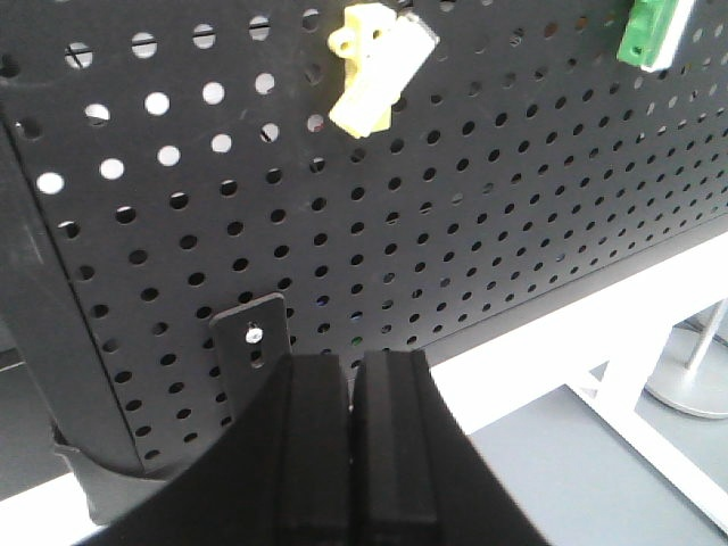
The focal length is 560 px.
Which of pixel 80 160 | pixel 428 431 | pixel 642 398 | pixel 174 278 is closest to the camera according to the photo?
pixel 428 431

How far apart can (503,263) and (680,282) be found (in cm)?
16.7

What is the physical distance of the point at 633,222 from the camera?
12.66 inches

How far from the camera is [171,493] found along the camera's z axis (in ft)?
0.221

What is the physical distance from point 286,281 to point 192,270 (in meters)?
0.040

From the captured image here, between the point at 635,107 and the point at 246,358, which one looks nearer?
the point at 246,358

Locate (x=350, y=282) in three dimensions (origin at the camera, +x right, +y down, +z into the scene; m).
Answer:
(0.001, 0.014, 0.235)

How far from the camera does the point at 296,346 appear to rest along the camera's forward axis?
241 mm

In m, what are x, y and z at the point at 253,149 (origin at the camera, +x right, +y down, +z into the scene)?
(-0.031, -0.032, 0.179)

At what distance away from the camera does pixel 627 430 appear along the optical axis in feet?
4.105

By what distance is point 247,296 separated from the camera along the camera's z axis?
21.6cm

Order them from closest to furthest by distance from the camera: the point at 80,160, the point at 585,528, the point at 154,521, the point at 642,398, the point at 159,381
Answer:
the point at 154,521 → the point at 80,160 → the point at 159,381 → the point at 585,528 → the point at 642,398

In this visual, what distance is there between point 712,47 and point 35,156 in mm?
291

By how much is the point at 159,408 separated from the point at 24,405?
0.187ft

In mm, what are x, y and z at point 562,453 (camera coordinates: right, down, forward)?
(469, 447, 1240)

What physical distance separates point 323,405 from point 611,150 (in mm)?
237

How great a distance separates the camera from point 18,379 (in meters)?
0.223

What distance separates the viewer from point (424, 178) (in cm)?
22.5

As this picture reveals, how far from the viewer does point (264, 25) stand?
161 millimetres

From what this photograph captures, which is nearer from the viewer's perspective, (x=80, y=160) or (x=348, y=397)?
(x=348, y=397)

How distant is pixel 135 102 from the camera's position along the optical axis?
0.508 ft

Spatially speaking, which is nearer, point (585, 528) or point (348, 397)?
point (348, 397)

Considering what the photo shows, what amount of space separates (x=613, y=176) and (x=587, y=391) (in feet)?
3.960
